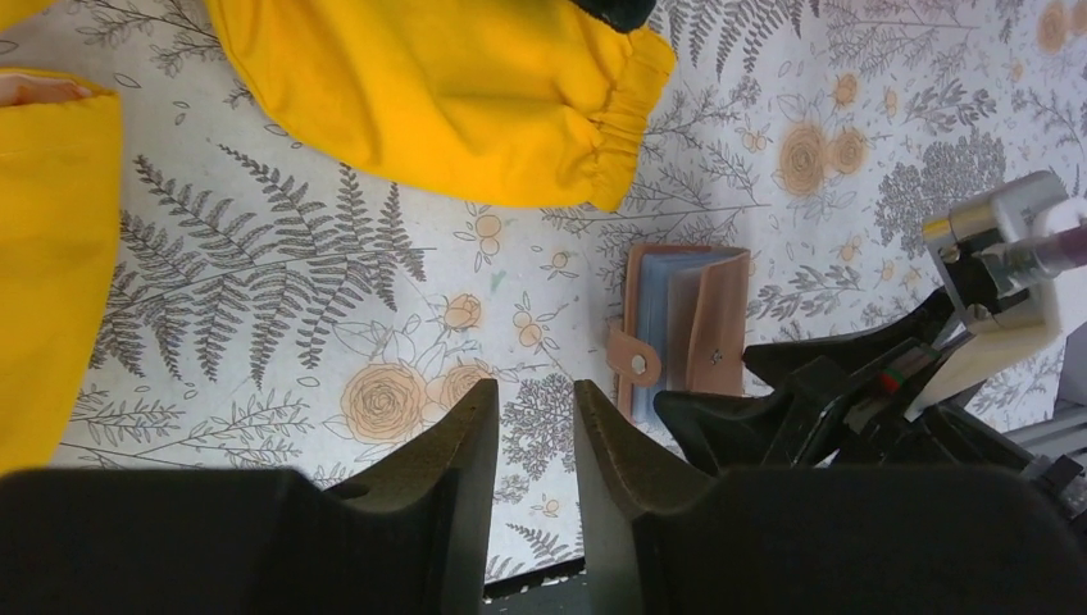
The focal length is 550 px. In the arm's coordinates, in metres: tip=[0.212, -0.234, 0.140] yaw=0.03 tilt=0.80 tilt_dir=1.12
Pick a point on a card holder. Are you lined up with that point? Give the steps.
Card holder: pixel (681, 358)
Spot straight below the gripper: (424, 308)
Gap right in the image ≈ 0.118 m
Gap up in the image ≈ -0.028 m
Image right, in the arm's axes = (cos(yaw), sin(yaw)) = (cos(0.03), sin(0.03)) = (1.000, 0.030)
Image up, in the arm's axes = (-sin(yaw), cos(yaw)) = (-0.030, 1.000)
Move = gap right × image right + gap up × image up = 0.118 × (1.000, 0.030) + (-0.028) × (-0.030, 1.000) = (0.119, -0.024) m
Target = tip + move = (0.212, -0.234) + (0.119, -0.024) = (0.331, -0.258) m
Length of the move = √(0.119² + (-0.024)²) = 0.121 m
Lined up (within 0.02 m)? 0.121 ≥ 0.02, so no
